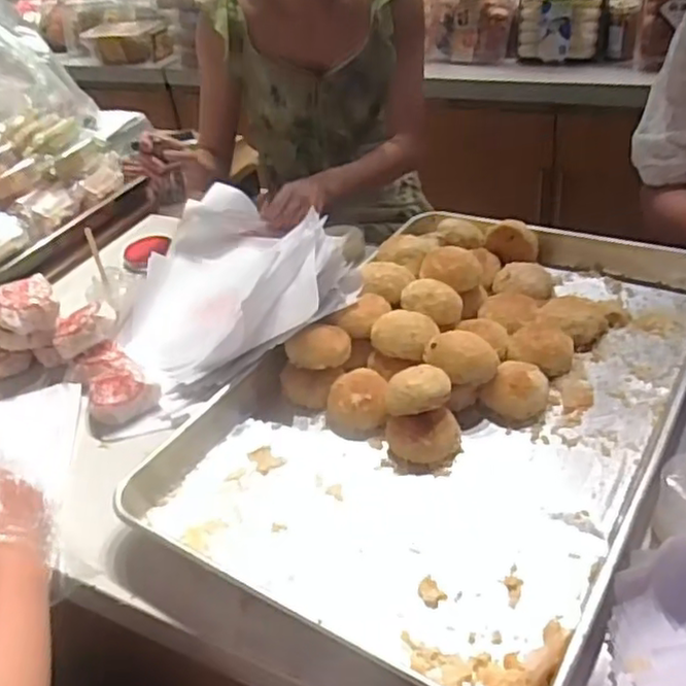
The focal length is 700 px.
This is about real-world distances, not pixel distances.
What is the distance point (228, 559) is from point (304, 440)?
15.2 cm

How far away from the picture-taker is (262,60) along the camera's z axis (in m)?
1.11

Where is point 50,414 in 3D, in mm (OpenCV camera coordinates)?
(-319, 78, 759)

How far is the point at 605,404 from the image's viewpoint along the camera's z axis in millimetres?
684

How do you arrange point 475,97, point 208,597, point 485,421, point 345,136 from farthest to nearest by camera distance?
1. point 475,97
2. point 345,136
3. point 485,421
4. point 208,597

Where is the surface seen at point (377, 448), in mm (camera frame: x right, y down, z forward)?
(34, 103, 680)

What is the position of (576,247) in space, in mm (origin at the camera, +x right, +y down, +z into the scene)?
(292, -119, 870)

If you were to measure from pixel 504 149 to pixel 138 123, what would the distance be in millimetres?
884

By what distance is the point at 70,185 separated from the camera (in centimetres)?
108.9

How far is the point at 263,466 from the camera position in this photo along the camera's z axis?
0.68 metres

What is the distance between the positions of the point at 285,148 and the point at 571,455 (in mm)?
798

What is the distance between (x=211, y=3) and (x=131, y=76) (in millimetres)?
1091

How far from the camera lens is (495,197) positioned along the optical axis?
1.77 m

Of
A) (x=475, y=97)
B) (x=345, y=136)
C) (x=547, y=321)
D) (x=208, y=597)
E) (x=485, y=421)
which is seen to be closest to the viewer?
(x=208, y=597)

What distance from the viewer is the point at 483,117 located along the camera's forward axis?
1.72 meters

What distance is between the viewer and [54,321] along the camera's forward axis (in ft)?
2.68

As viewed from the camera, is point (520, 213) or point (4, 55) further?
point (520, 213)

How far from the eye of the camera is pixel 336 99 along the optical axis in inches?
44.23

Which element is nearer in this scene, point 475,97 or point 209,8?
point 209,8

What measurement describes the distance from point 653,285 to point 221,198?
0.55 m

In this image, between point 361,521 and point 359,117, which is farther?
point 359,117

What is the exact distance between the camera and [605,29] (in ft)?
5.05

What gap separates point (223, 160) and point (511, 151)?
81.3 centimetres
